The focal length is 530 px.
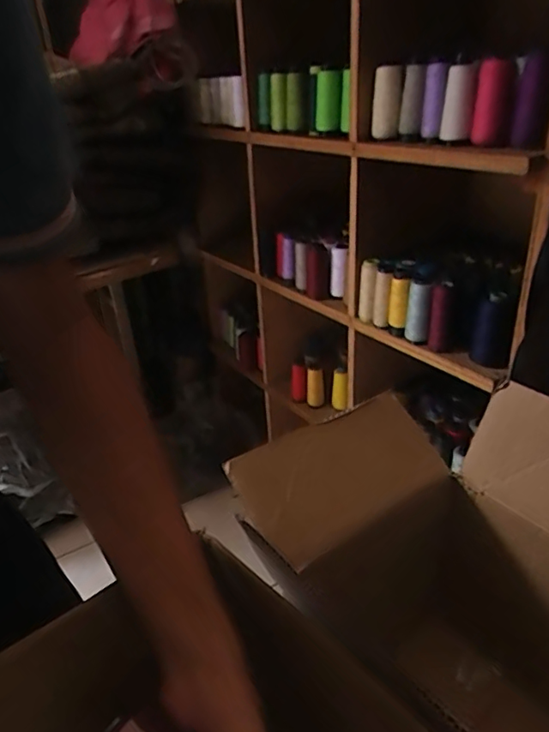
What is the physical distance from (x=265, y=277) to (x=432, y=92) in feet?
1.92

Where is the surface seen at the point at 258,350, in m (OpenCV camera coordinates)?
(-0.044, -0.044, 1.479)

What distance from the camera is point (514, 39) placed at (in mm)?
634

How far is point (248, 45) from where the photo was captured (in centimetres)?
102.6

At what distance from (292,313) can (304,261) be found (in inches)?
8.57

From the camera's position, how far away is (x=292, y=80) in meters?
0.98

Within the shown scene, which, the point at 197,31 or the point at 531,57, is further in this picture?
the point at 197,31

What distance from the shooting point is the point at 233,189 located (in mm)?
1244

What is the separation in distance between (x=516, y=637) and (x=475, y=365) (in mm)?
387

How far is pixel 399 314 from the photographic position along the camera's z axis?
0.94 metres

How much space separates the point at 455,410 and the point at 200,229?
2.759 ft

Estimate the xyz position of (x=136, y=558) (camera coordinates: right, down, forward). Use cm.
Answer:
(-8.7, 12.2, 33.9)

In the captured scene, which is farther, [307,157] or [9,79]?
[307,157]

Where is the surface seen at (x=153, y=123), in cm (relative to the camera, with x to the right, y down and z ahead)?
(-28.5, -57.5, 126.5)

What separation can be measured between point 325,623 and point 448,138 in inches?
26.81

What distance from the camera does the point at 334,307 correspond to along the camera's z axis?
108.9 cm

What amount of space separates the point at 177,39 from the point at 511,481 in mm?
1204

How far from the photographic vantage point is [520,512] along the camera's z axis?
50.6cm

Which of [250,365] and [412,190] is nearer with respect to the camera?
[412,190]

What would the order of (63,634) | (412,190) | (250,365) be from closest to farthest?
1. (63,634)
2. (412,190)
3. (250,365)

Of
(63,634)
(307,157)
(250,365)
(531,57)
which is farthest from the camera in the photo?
(250,365)

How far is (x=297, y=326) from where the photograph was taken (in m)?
1.32

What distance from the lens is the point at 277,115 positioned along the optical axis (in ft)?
3.42
